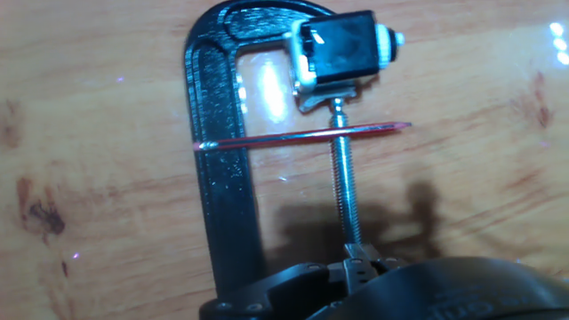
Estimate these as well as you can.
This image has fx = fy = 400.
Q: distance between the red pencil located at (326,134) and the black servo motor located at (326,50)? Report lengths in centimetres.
approx 8.4 cm

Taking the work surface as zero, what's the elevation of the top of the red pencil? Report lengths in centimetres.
Its top is 2.8 cm up.

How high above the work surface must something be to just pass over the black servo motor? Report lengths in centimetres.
It reaches 9.2 cm.

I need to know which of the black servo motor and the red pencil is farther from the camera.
The red pencil is deeper.

